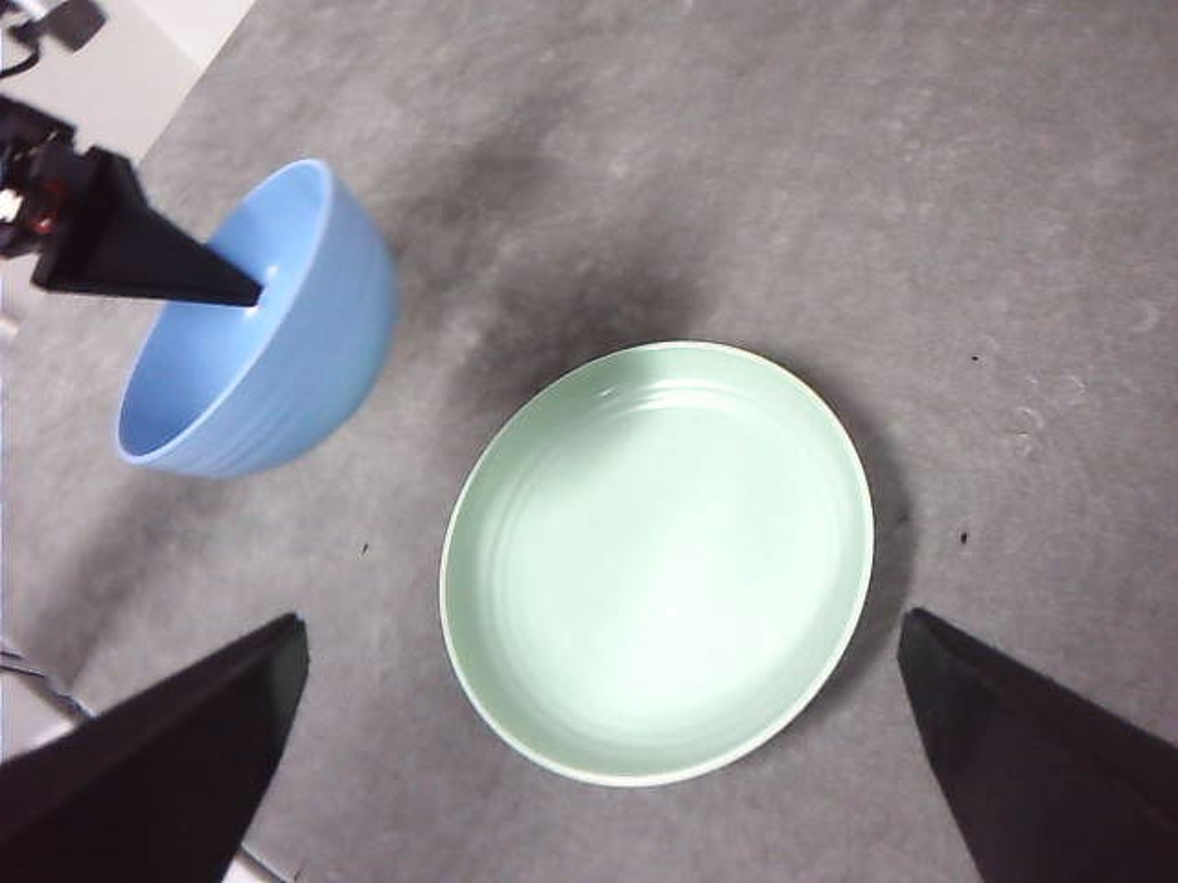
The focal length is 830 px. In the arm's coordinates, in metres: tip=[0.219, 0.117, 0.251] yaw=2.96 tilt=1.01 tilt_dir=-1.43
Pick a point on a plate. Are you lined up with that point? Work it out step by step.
Plate: at (656, 561)
Where the gripper would land, going straight down: (886, 835)
Gap right in the image ≈ -0.078 m
Gap up in the image ≈ 0.112 m
Image right, in the arm's axes = (cos(yaw), sin(yaw)) = (cos(2.96), sin(2.96)) = (-0.984, 0.181)
Image up, in the arm's axes = (-sin(yaw), cos(yaw)) = (-0.181, -0.984)
Move = gap right · image right + gap up · image up = -0.078 · (-0.984, 0.181) + 0.112 · (-0.181, -0.984) = (0.056, -0.124) m
New position = tip + move = (0.219, 0.117) + (0.056, -0.124) = (0.275, -0.007) m
Distance to move = √(0.056² + (-0.124)²) = 0.136 m
Lined up (within 0.02 m)? 0.136 ≥ 0.02, so no
